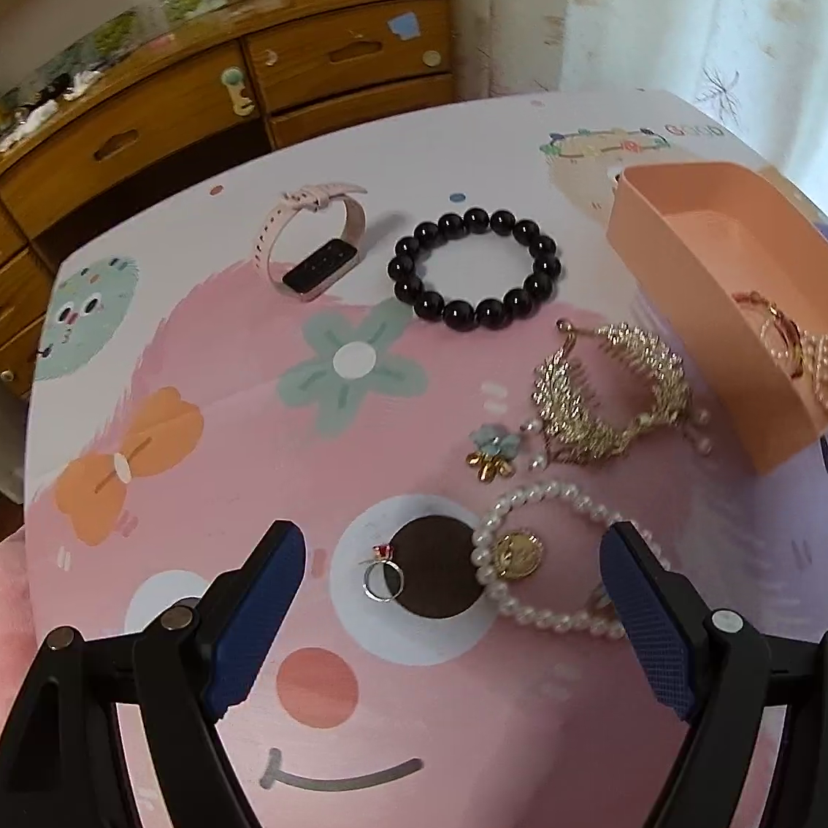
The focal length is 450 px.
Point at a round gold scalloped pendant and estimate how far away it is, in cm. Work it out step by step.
Location: (516, 556)
Endpoints: (494, 566), (542, 542)
Size in pixels = √((542 - 494)² + (566 - 542)²) = 54 px
Actual size ≈ 2.1 cm
Distance from the camera = focal length × actual size / size in pixels = 450 × 2.1 / 54 = 17.5 cm
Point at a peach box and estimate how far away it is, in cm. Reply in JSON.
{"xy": [699, 233], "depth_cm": 25.1}
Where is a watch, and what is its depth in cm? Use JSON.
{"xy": [338, 256], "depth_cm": 23.8}
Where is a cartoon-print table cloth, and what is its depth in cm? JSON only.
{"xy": [200, 404], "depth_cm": 20.7}
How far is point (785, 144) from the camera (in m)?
0.284
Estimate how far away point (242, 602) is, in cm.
7.6
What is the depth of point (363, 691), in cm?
14.7
